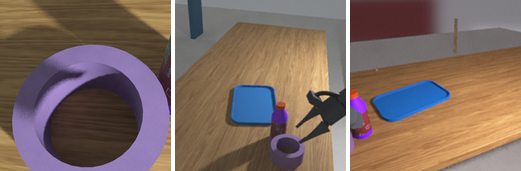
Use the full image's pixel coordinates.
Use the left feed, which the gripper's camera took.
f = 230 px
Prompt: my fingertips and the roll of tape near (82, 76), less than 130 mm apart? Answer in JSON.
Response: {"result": true}

